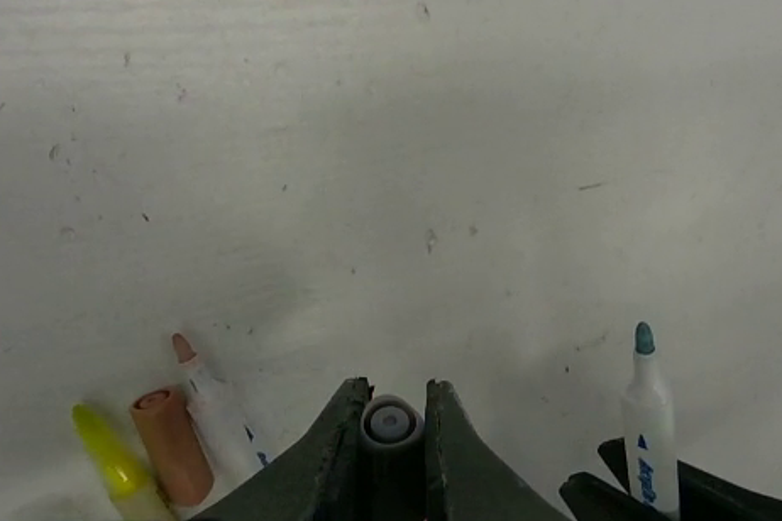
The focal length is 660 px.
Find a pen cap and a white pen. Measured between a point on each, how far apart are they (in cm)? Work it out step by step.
Pen cap: at (161, 420), depth ≈ 16.7 cm
White pen: at (237, 452), depth ≈ 17.7 cm
Offset in the image plane ≈ 2.0 cm
Depth offset = 17.7 - 16.7 = 1.0 cm
Total distance = √(offset in the image plane² + depth offset²) = √(2.0² + 1.0²) = 2.2 cm
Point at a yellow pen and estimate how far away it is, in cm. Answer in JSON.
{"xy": [132, 488], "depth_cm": 16.7}
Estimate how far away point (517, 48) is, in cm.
20.1
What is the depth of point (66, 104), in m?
0.148
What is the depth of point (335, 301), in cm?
19.2
